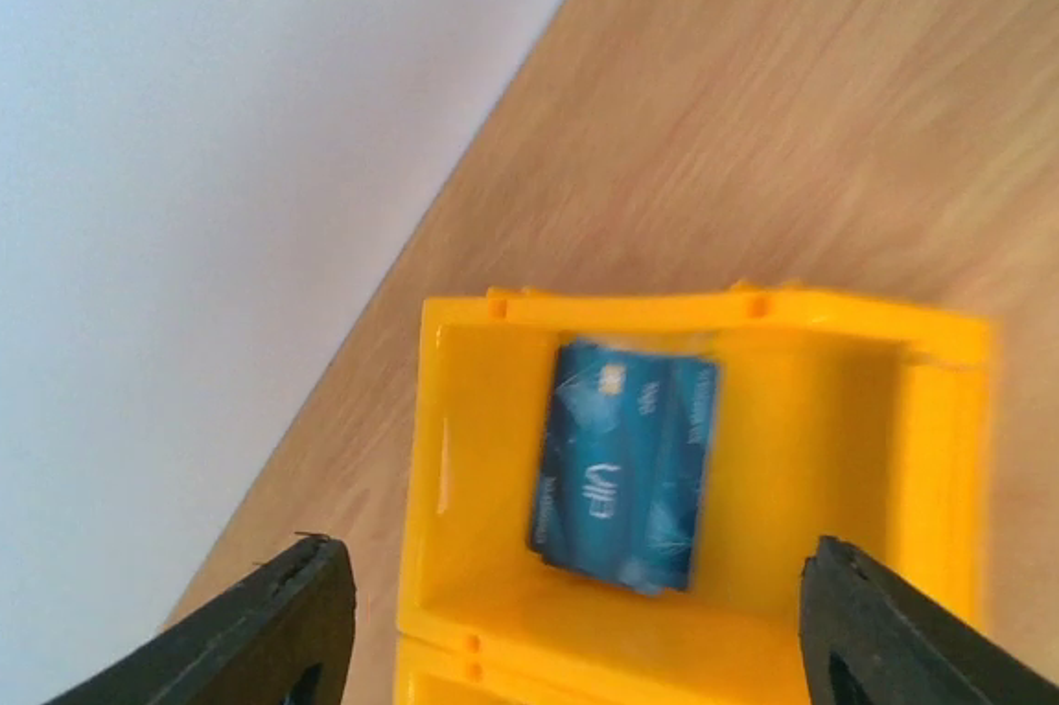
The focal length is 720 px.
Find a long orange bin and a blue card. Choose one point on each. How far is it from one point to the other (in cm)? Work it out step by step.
Long orange bin: pixel (945, 440), depth ≈ 20.5 cm
Blue card: pixel (628, 470), depth ≈ 27.7 cm
Gap in the image plane ≈ 8.8 cm
Depth gap = 27.7 - 20.5 = 7.2 cm
Distance = √(gap in the image plane² + depth gap²) = √(8.8² + 7.2²) = 11.4 cm
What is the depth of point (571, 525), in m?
0.29
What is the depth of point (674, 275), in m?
0.30
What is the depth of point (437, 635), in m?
0.24
